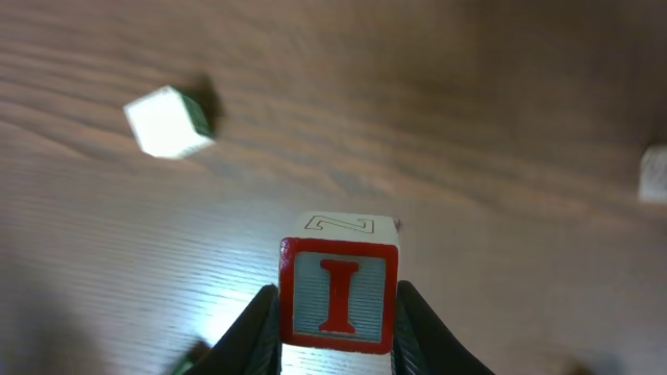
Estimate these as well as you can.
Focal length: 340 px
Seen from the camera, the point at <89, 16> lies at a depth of 21.7 centimetres.
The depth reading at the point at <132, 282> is 22.2 centimetres.
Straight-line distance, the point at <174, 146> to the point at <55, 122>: 9.8 centimetres.
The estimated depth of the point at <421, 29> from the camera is 20.9 centimetres.
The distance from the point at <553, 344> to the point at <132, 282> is 27.5 centimetres.
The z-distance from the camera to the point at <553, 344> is 21.2 centimetres.
